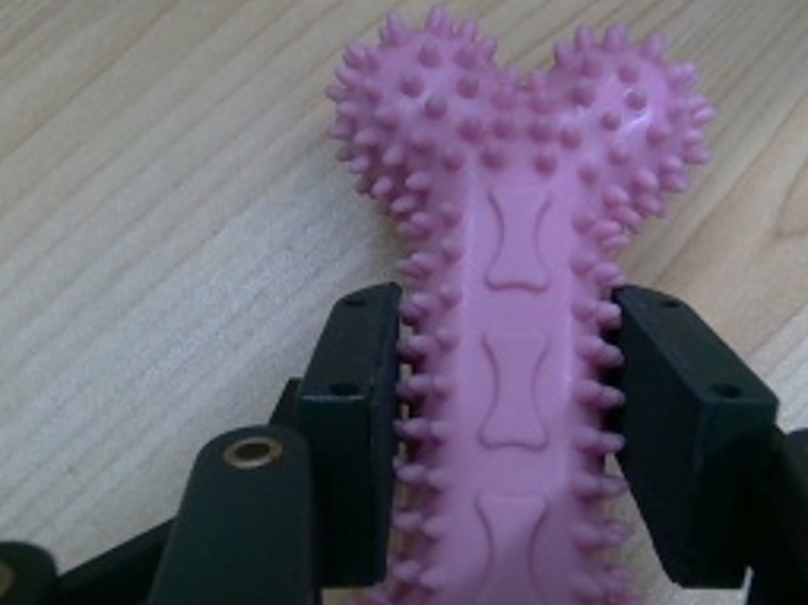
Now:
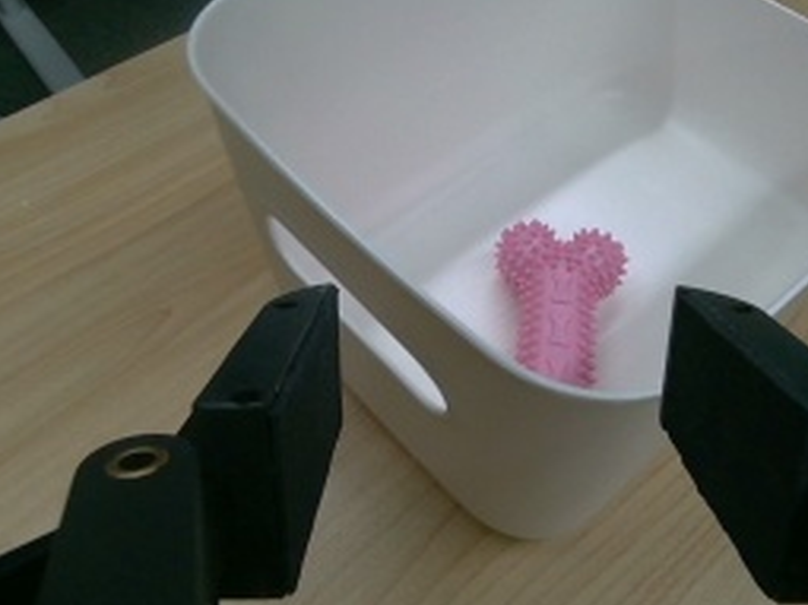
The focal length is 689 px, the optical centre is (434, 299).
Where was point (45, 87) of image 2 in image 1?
out of view
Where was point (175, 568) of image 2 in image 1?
on the gripper
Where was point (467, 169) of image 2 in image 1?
out of view
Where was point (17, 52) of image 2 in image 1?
out of view
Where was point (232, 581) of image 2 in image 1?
on the gripper
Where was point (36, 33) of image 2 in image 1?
out of view
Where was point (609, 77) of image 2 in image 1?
out of view
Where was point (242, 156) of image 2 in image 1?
out of view
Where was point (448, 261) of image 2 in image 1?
out of view
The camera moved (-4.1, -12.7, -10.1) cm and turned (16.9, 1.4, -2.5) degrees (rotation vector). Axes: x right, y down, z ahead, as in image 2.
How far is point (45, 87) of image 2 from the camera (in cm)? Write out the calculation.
Match in image 1: out of view, so can't triangulate
Depth ≈ 132.8 cm
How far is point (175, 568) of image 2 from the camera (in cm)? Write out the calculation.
Match in image 1: it moves with the camera, so can't triangulate
Depth ≈ 5.5 cm
